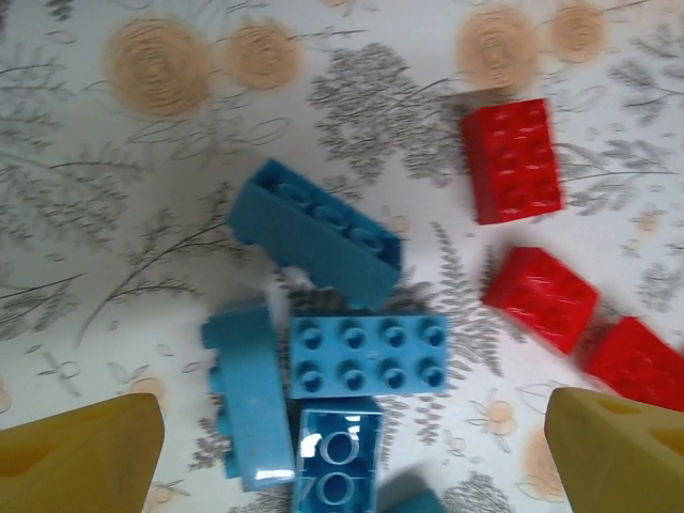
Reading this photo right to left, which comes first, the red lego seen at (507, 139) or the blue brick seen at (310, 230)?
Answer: the red lego
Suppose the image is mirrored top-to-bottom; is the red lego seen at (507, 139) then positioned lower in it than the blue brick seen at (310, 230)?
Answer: yes
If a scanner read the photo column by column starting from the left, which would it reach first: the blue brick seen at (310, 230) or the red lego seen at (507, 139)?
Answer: the blue brick
